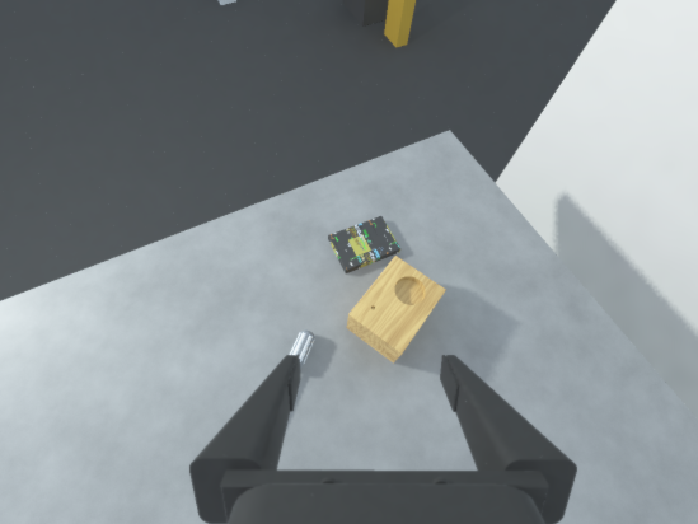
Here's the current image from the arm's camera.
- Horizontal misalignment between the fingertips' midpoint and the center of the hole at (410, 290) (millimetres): 127 mm
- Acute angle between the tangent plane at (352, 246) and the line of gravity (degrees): 90°
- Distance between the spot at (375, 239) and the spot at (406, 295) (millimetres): 100 mm
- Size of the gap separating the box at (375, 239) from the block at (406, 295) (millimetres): 23 mm
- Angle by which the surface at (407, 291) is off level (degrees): 0°
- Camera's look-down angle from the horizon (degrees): 63°
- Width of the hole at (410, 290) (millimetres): 34 mm
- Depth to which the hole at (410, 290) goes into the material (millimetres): 10 mm
